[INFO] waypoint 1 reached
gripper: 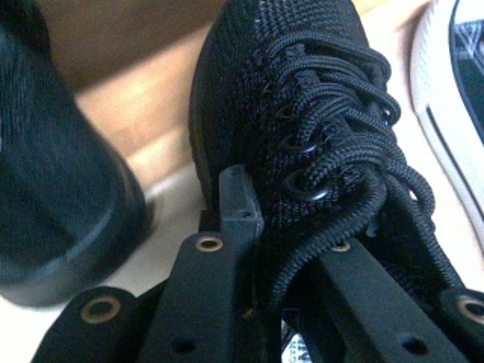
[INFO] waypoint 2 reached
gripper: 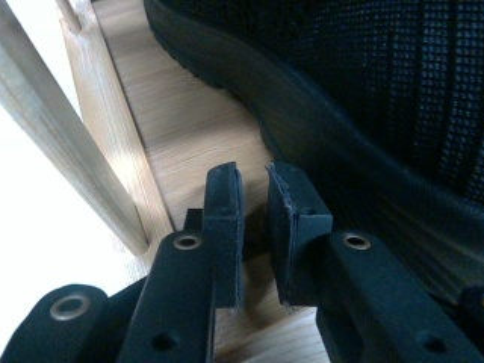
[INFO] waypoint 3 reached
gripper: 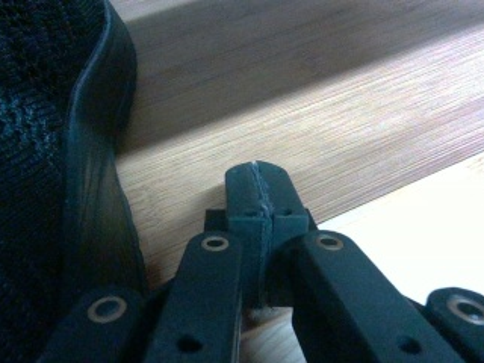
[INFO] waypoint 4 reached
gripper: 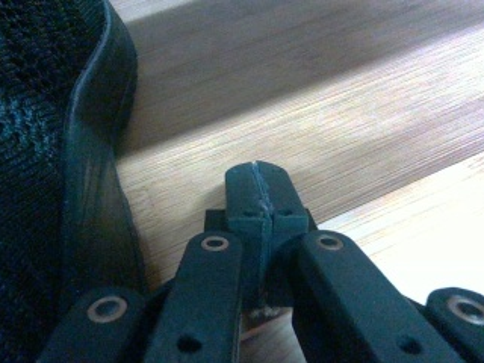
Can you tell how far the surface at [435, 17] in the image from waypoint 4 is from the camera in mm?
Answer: 163 mm.
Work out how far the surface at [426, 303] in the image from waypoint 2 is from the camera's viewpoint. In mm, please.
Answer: 58 mm.
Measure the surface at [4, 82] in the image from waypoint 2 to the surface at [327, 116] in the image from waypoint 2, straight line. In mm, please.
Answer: 91 mm.
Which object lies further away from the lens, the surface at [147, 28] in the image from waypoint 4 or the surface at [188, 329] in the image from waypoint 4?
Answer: The surface at [147, 28] in the image from waypoint 4.
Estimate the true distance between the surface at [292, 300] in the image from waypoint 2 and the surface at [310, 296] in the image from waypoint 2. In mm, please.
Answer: 5 mm.
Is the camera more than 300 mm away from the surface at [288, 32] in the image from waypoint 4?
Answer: No.
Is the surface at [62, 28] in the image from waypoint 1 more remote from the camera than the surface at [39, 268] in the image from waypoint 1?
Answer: Yes.
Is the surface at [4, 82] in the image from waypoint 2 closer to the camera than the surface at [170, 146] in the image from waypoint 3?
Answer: Yes.
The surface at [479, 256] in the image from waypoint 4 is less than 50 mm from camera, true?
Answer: No.
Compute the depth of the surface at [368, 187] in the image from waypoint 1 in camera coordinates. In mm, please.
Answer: 83 mm.
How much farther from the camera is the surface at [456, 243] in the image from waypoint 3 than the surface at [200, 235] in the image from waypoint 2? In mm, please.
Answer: 30 mm.
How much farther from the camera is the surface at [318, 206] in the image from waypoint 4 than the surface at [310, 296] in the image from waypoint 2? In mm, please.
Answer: 28 mm.
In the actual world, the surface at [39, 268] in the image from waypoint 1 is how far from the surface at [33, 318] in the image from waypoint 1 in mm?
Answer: 55 mm.
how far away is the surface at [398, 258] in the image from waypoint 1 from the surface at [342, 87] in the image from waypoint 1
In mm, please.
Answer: 51 mm.
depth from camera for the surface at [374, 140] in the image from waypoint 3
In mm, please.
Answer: 126 mm.
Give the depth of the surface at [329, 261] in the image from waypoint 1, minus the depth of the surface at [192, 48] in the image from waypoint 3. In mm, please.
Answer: -90 mm.
